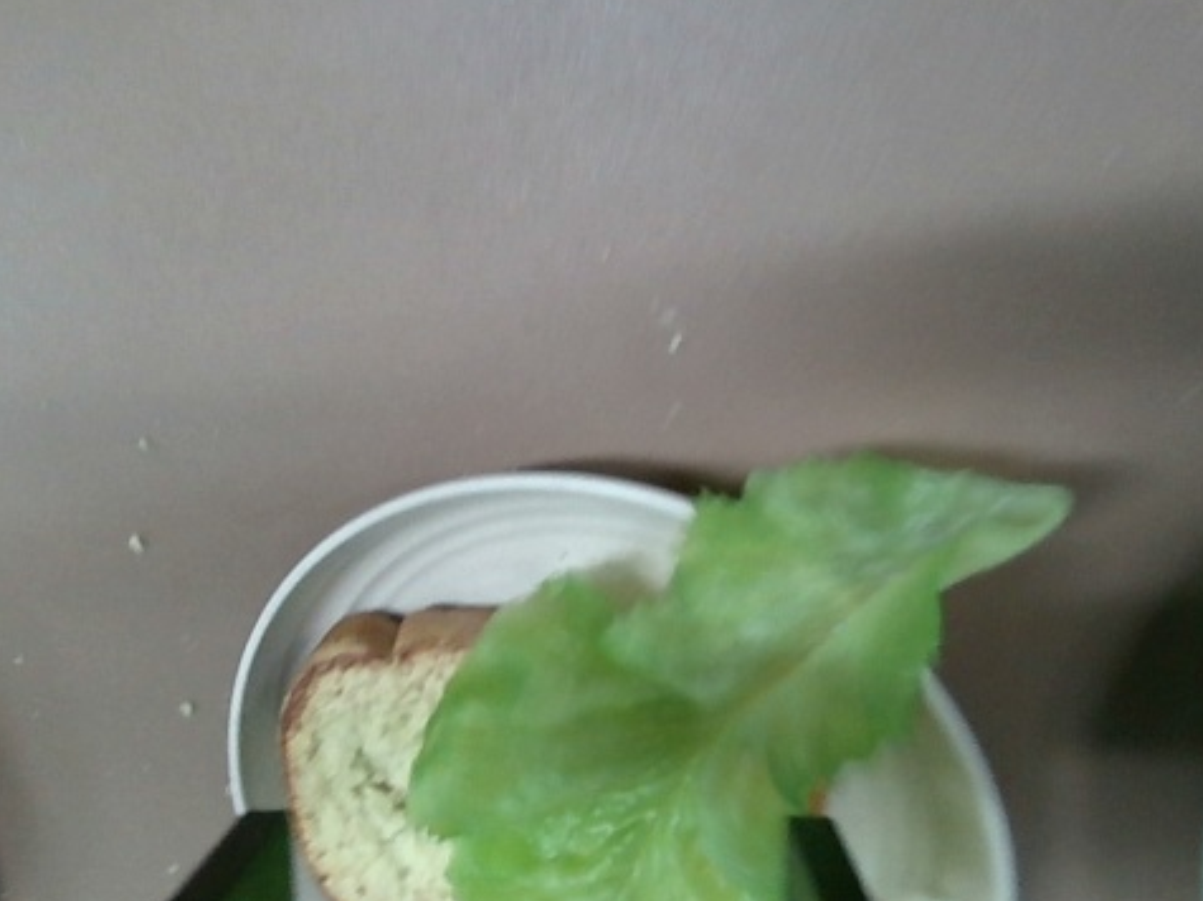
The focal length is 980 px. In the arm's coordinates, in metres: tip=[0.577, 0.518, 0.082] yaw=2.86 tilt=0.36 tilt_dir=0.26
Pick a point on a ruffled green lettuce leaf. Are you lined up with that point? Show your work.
Ruffled green lettuce leaf: pixel (680, 747)
Spot straight below the gripper: (589, 779)
Offset right in the image ≈ 0.016 m
Offset up in the image ≈ 0.007 m
Image right, in the arm's axes = (cos(yaw), sin(yaw)) = (cos(2.86), sin(2.86)) = (-0.961, 0.278)
Image up, in the arm's axes = (-sin(yaw), cos(yaw)) = (-0.278, -0.961)
Move = offset right × image right + offset up × image up = 0.016 × (-0.961, 0.278) + 0.007 × (-0.278, -0.961) = (-0.017, -0.002) m
New position = tip + move = (0.577, 0.518) + (-0.017, -0.002) = (0.560, 0.516) m
Length of the move = √((-0.017)² + (-0.002)²) = 0.017 m
Lined up (within 0.02 m)? 0.017 < 0.02, so yes
